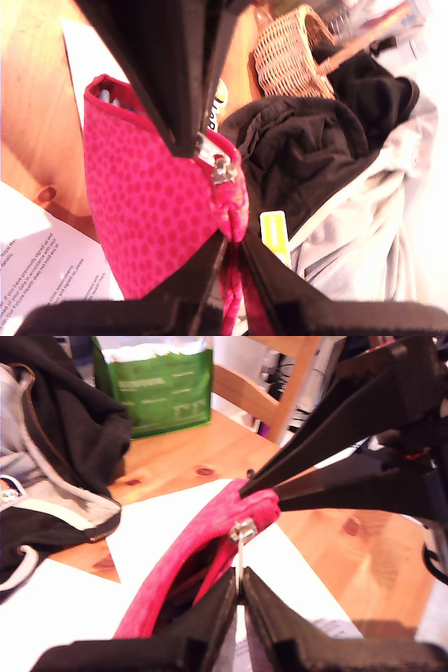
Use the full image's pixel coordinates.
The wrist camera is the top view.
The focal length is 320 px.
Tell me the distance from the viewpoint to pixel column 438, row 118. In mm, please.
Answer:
582 mm.
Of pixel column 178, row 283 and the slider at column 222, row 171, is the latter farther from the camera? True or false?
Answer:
True.
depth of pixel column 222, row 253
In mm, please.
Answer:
104 mm.
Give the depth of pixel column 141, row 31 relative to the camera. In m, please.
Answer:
0.110 m.
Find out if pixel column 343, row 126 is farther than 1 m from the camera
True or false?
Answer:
False.
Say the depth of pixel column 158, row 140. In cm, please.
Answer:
15.1 cm.
